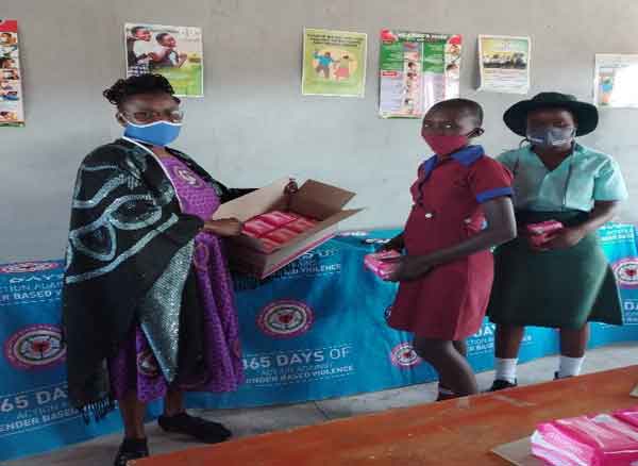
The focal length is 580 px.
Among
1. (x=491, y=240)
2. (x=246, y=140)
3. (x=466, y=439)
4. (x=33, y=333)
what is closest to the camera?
(x=466, y=439)

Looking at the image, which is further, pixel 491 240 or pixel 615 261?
pixel 615 261

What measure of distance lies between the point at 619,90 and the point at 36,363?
3377 millimetres

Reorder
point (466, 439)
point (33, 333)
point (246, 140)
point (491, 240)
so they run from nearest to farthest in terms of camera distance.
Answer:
point (466, 439), point (491, 240), point (33, 333), point (246, 140)

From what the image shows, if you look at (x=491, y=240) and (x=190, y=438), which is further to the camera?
(x=190, y=438)

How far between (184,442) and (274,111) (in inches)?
60.6

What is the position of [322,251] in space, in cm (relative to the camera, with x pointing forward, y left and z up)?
(257, -2, -8)

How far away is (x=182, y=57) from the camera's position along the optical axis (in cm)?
257

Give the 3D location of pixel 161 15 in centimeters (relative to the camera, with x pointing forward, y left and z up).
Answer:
(252, 69, 95)

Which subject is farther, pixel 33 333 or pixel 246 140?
pixel 246 140

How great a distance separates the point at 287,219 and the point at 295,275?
44 centimetres

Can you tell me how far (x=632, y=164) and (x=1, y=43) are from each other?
345cm

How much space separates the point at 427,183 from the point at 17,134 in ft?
5.56

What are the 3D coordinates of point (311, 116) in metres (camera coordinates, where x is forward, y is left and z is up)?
(2.87, 0.04, 0.58)

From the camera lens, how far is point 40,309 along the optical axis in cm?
215

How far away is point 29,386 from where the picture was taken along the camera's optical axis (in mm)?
2152

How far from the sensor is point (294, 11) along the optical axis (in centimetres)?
273

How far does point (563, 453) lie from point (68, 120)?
2287 millimetres

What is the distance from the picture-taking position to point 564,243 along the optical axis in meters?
2.16

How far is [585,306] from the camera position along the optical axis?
226 centimetres

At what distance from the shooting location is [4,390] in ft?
6.94

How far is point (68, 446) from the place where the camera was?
224cm

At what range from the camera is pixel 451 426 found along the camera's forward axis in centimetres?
105
